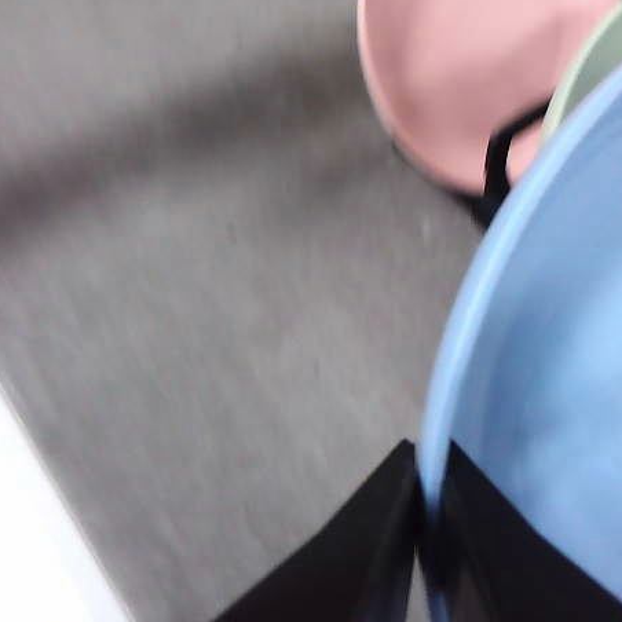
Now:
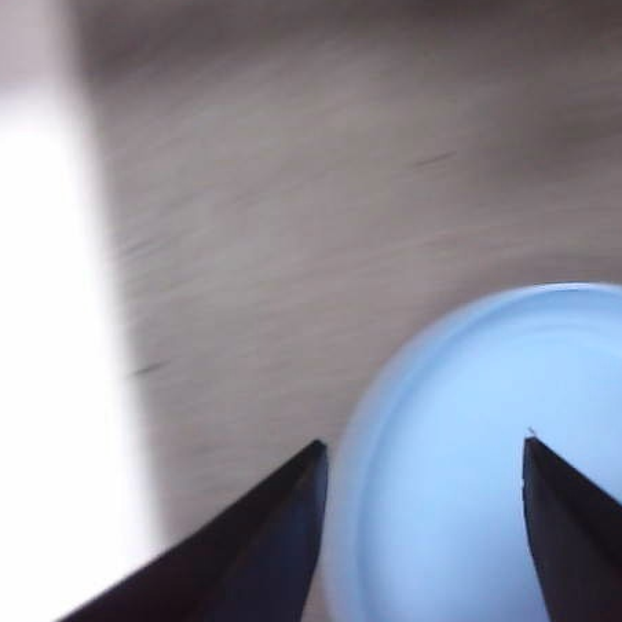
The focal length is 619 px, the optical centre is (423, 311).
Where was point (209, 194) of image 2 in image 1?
[86, 316]
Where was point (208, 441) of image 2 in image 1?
[129, 494]
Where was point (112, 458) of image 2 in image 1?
[56, 531]
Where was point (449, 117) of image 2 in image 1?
[257, 208]
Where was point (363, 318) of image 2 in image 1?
[229, 367]
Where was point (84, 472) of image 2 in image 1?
[37, 548]
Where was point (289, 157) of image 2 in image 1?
[142, 272]
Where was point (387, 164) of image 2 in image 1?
[219, 254]
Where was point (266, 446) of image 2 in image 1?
[176, 483]
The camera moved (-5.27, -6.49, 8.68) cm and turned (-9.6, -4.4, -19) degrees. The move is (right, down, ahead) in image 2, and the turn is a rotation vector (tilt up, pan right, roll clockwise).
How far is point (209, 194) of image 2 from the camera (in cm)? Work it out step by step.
In image 1: (86, 316)
Lens distortion: small
Without the rotation = (86, 316) rotated by (9.6, 4.4, 19) degrees = (170, 113)
Disparity in y = 113 − 194 = -81 px
Pixels from centre = 113 − 311 = -198 px
Depth = (focal length × move down − pixels from centre × move ahead) / disparity = (619 × (-6.49) − (-198) × 8.68) / (-81) = (-4017.31 − (-1718.64)) / (-81) = -2298.67 / (-81) = 28.4 cm
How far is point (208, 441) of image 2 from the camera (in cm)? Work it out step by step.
In image 1: (129, 494)
Lens distortion: small
Without the rotation = (129, 494) rotated by (9.6, 4.4, 19) degrees = (166, 292)
Disparity in y = 292 − 441 = -149 px
Pixels from centre = 292 − 311 = -19 px
Depth = (focal length × move down − pixels from centre × move ahead) / disparity = (619 × (-6.49) − (-19) × 8.68) / (-149) = (-4017.31 − (-164.92)) / (-149) = -3852.39 / (-149) = 25.9 cm
